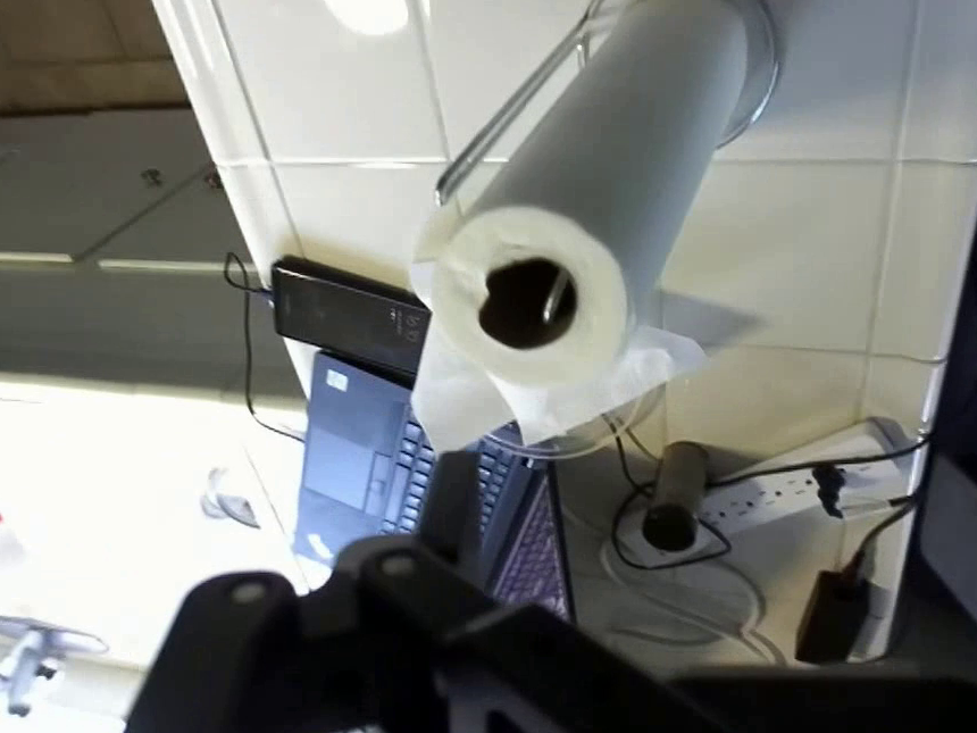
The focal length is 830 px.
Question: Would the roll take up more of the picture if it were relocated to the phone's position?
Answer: no

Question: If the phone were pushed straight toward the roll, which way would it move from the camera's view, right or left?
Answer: right

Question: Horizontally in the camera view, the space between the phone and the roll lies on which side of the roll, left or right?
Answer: left

